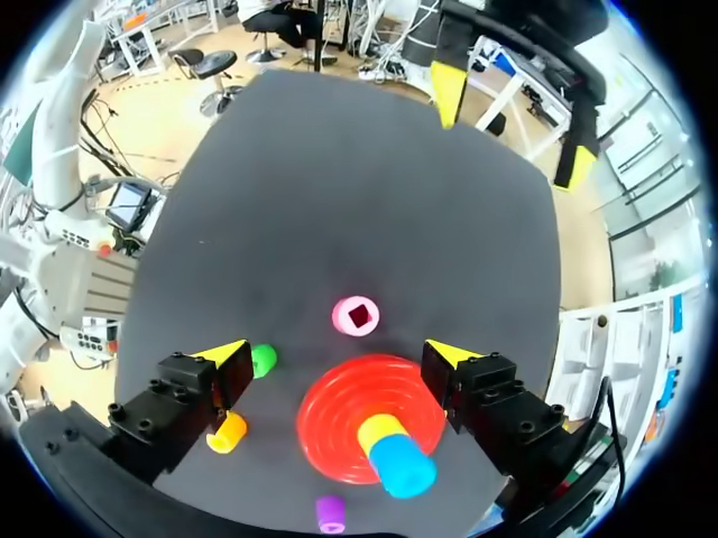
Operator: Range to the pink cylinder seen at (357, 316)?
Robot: 8.1 inches
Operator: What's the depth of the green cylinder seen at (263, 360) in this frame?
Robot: 7.5 inches
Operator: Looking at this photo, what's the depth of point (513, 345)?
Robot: 10.3 inches
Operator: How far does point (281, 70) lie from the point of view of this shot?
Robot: 13.3 inches
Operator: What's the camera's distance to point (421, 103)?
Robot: 14.0 inches
